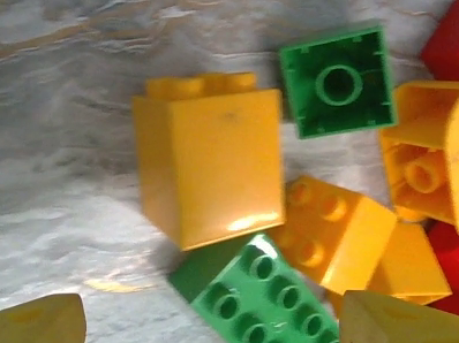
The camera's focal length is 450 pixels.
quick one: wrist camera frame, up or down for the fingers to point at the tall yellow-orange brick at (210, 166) Move the hand up.
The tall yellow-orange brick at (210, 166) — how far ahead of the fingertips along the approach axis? About 3.3 cm.
